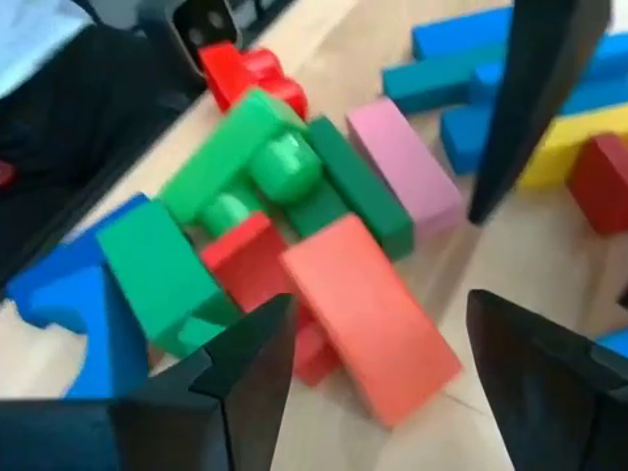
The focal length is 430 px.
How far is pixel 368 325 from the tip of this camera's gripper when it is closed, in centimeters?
2.2

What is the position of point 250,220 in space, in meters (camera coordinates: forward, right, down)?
(0.171, -0.025, -0.006)

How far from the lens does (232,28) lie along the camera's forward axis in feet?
0.863

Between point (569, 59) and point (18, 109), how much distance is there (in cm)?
32.5

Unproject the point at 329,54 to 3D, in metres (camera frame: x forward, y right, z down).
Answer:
(0.267, 0.010, -0.114)

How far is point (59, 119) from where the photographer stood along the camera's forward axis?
0.280 m

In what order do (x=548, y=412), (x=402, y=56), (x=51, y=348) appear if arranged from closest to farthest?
1. (x=548, y=412)
2. (x=51, y=348)
3. (x=402, y=56)

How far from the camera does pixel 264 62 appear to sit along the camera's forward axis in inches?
8.99

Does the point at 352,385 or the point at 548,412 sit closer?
the point at 548,412

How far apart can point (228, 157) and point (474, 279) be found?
0.111 m

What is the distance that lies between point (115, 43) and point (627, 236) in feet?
1.119

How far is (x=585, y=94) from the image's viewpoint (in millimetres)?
192

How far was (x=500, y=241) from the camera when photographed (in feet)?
0.578

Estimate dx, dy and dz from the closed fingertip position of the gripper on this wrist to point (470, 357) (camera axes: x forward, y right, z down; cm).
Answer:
(4.6, 4.1, 2.6)

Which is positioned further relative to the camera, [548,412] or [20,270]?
[20,270]

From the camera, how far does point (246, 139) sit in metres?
0.171

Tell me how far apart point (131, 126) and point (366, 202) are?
0.170 metres

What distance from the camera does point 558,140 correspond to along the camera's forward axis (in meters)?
0.167

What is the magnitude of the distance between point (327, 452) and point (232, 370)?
98 mm

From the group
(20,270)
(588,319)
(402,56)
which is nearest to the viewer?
(588,319)

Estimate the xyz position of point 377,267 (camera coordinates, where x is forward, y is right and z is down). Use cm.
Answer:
(13.5, 2.0, 1.0)

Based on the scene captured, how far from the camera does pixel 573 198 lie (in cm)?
18.0

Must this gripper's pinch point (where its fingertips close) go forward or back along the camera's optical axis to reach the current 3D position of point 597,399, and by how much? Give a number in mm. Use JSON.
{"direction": "back", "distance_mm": 51}

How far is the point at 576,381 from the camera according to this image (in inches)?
2.45

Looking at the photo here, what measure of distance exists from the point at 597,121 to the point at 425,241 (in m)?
0.086

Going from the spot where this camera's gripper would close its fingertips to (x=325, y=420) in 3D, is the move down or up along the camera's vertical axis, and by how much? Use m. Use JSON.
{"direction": "down", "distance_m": 0.048}

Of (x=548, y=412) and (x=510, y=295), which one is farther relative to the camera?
(x=510, y=295)
